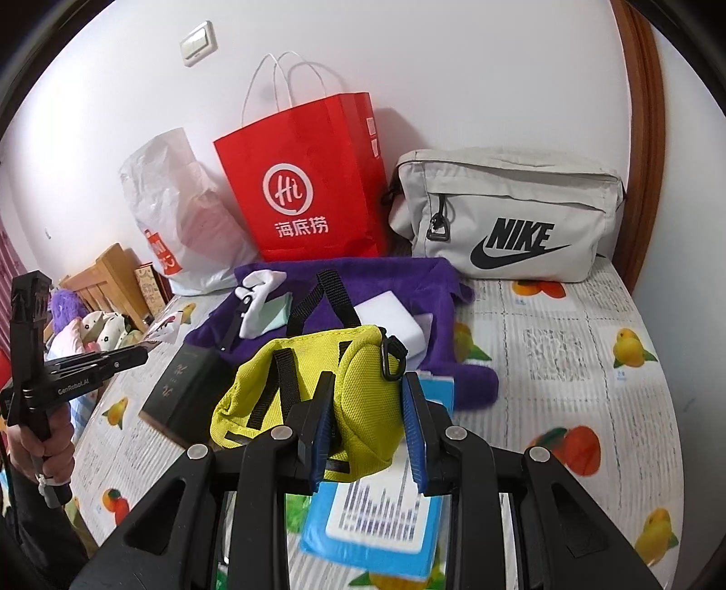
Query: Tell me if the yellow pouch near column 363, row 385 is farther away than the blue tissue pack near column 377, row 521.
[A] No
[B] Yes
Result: [A] No
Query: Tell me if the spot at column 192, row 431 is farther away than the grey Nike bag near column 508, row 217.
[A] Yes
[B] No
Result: [B] No
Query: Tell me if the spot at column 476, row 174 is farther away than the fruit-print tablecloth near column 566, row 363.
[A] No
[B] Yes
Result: [B] Yes
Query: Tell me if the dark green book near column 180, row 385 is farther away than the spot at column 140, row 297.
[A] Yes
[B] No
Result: [B] No
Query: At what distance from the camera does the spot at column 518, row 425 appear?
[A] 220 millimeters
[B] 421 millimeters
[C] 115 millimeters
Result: [A] 220 millimeters
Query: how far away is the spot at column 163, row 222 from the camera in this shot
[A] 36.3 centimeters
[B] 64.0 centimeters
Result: [A] 36.3 centimeters
